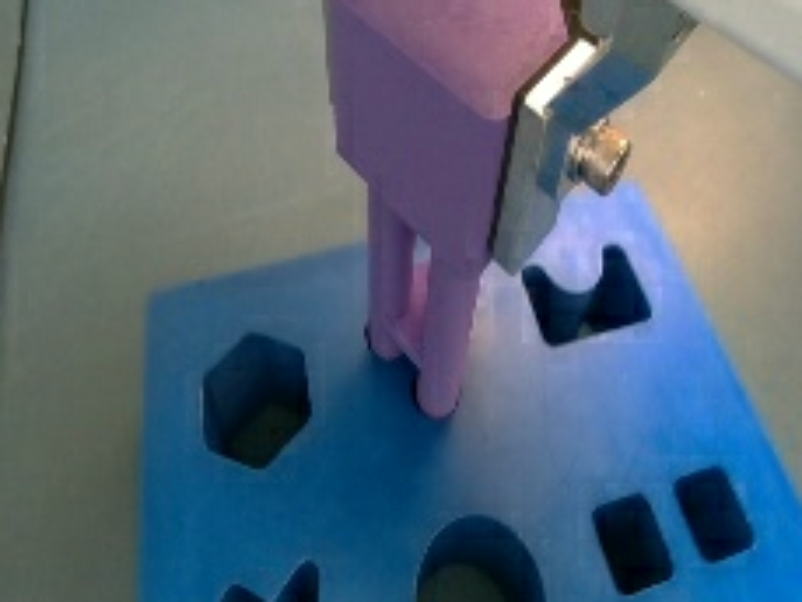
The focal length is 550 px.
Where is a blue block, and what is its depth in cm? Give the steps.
Pixel: (621, 484)
Opposite edges: (145, 446), (768, 446)
Apparent size = 768 - 145 = 623 px
True size: about 23.0 cm
Distance from the camera = focal length * true size / apparent size = 550 * 23.0 / 623 = 20.3 cm
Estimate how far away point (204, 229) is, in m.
0.30
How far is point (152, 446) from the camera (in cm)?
19.5
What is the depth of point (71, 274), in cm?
28.4
